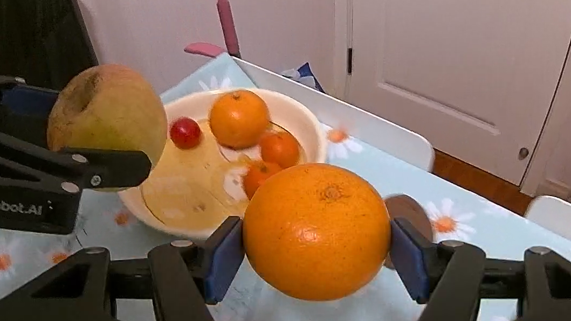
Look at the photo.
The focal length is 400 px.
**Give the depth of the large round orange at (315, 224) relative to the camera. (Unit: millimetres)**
122

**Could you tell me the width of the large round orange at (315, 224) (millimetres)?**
49

